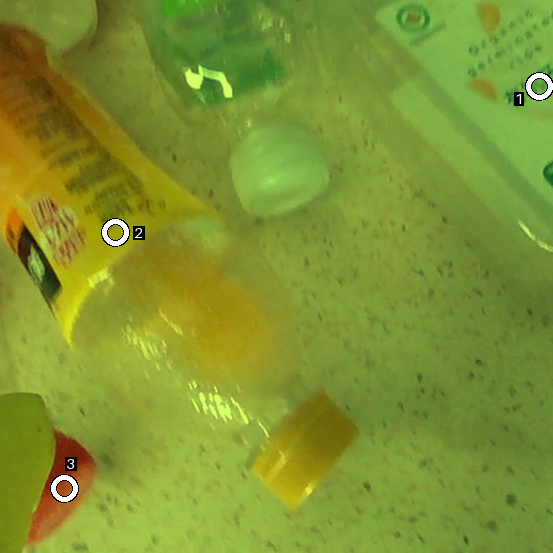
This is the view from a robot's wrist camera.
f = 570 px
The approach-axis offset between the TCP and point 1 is 4.1 in.
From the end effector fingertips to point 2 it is 3.9 in.
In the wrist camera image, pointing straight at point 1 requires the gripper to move up.
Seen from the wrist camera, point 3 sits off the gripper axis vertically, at 3.1 in down.
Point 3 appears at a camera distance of 6.7 in.
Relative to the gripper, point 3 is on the left.
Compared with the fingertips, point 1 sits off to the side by 2.5 in to the right.
